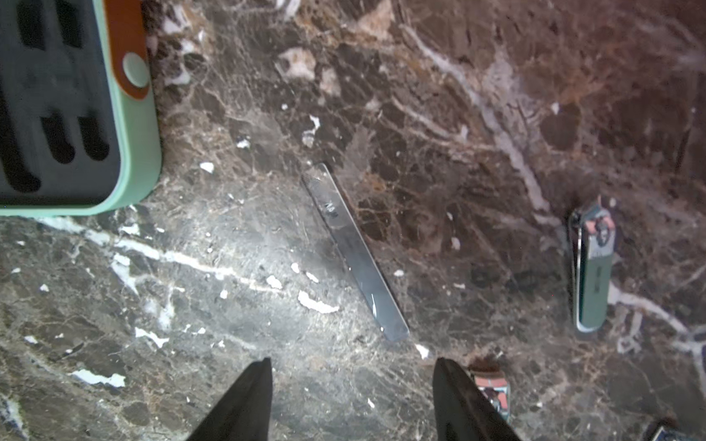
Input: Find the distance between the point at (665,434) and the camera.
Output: 14.5 centimeters
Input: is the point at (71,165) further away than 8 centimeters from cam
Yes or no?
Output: Yes
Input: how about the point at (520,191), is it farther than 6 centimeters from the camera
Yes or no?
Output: Yes
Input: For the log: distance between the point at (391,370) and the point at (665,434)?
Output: 13.9 centimeters
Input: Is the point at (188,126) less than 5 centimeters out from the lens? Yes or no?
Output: No
